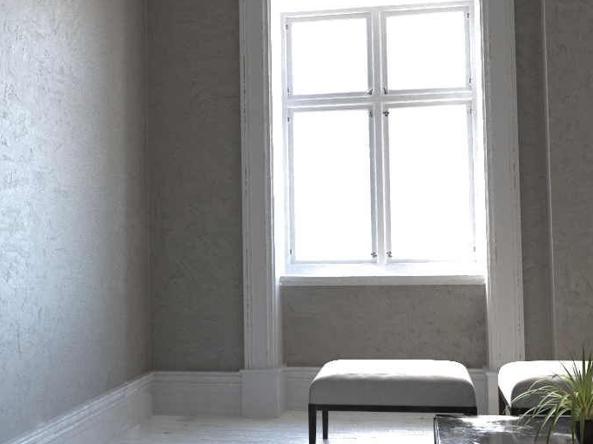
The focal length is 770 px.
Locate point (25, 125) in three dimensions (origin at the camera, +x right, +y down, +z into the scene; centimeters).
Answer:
(-126, -45, 357)

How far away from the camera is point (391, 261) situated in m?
5.33

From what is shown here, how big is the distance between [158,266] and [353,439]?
5.68ft

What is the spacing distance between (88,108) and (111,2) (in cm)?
79

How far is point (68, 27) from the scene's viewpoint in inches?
159

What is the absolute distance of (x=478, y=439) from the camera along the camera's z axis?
10.7 feet

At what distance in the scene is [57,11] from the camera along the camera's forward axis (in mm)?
3904

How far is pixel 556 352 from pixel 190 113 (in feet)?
9.07

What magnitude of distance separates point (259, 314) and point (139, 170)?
1230 mm

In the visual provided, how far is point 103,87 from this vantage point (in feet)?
14.7

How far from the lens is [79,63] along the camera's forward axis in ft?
13.7

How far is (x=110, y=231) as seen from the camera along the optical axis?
4.54 m

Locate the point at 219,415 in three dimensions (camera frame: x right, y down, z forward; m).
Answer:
(-0.50, 1.27, 5.06)

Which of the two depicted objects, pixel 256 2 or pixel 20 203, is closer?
pixel 20 203

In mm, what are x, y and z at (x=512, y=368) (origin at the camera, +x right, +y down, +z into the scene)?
(1134, 770, 4085)

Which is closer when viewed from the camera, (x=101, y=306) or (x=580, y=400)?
(x=580, y=400)

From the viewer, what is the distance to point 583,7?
181 inches

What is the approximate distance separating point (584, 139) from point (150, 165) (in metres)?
2.77

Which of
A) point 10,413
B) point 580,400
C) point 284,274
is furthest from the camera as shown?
point 284,274

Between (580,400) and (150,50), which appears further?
(150,50)

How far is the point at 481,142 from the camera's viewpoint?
5.01 m

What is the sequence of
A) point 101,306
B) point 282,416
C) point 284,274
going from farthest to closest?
point 284,274 > point 282,416 > point 101,306

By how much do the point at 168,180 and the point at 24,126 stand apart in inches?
66.0
